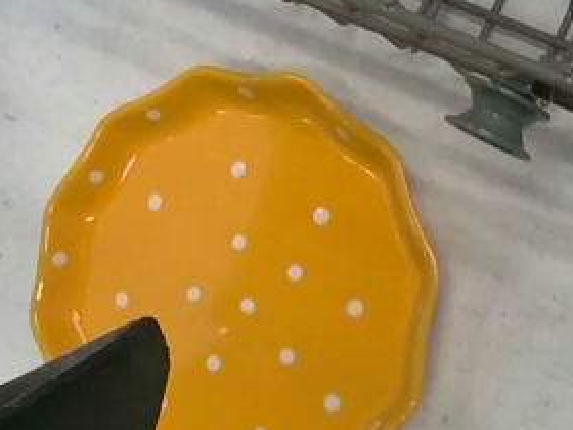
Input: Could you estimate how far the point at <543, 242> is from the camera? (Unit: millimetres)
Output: The point at <543, 242> sits 308 mm from the camera.
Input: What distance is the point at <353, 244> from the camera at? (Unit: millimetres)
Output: The point at <353, 244> has a depth from the camera of 337 mm.
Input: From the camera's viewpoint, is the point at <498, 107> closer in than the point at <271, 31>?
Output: Yes
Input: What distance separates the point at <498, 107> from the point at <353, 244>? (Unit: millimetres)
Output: The distance separating the point at <498, 107> and the point at <353, 244> is roughly 117 mm.
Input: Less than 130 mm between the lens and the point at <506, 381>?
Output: No
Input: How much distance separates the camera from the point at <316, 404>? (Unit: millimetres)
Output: The point at <316, 404> has a depth from the camera of 338 mm.
